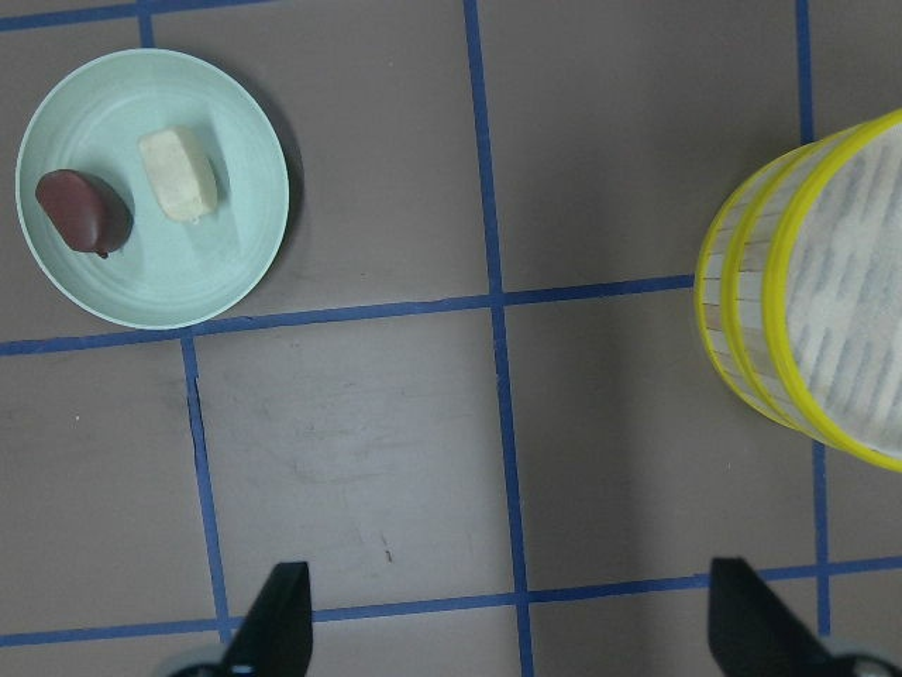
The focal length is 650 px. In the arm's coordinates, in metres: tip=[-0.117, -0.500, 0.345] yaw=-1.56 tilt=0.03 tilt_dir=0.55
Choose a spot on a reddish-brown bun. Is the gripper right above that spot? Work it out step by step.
Reddish-brown bun: at (81, 212)
Spot straight below the gripper: (477, 377)
Error right in the image ≈ -0.279 m
Error up in the image ≈ 0.125 m
Image right, in the arm's axes = (cos(yaw), sin(yaw)) = (cos(-1.56), sin(-1.56)) = (0.011, -1.000)
Image up, in the arm's axes = (-sin(yaw), cos(yaw)) = (1.000, 0.011)
Move = error right × image right + error up × image up = -0.279 × (0.011, -1.000) + 0.125 × (1.000, 0.011) = (0.122, 0.280) m
Goal = tip + move = (-0.117, -0.500) + (0.122, 0.280) = (0.005, -0.220) m
Distance to move = √(0.122² + 0.280²) = 0.305 m
Lined up (within 0.02 m)? 0.305 ≥ 0.02, so no
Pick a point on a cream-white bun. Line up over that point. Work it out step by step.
Cream-white bun: at (181, 172)
Spot straight below the gripper: (477, 377)
Error right in the image ≈ -0.204 m
Error up in the image ≈ 0.151 m
Image right, in the arm's axes = (cos(yaw), sin(yaw)) = (cos(-1.56), sin(-1.56)) = (0.011, -1.000)
Image up, in the arm's axes = (-sin(yaw), cos(yaw)) = (1.000, 0.011)
Move = error right × image right + error up × image up = -0.204 × (0.011, -1.000) + 0.151 × (1.000, 0.011) = (0.149, 0.206) m
Goal = tip + move = (-0.117, -0.500) + (0.149, 0.206) = (0.032, -0.294) m
Distance to move = √(0.149² + 0.206²) = 0.254 m
Lined up before the move (within 0.02 m)? 0.254 ≥ 0.02, so no
